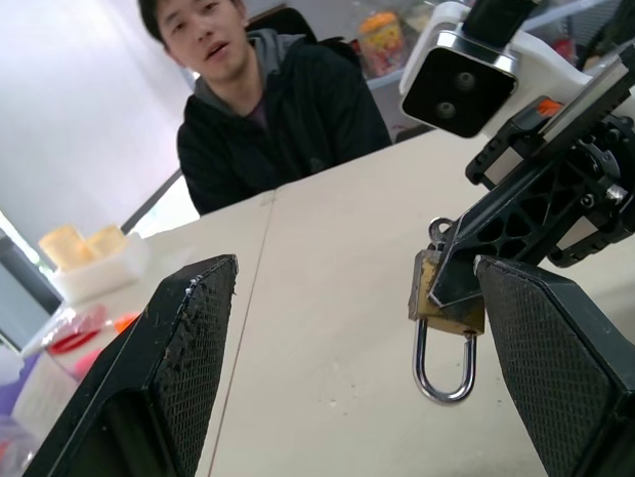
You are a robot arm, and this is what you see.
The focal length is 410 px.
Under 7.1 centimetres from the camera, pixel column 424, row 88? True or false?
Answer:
false
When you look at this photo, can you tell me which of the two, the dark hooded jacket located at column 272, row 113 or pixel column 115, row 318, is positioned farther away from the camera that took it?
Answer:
the dark hooded jacket located at column 272, row 113
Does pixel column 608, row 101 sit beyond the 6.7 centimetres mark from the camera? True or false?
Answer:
true
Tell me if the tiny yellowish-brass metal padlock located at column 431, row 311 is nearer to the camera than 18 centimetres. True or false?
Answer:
true
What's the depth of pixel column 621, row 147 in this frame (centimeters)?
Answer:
13.3 centimetres
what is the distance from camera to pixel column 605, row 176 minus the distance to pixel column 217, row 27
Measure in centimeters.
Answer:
-63.5 centimetres
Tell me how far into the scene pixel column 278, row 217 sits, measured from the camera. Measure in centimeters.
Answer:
65.1 centimetres
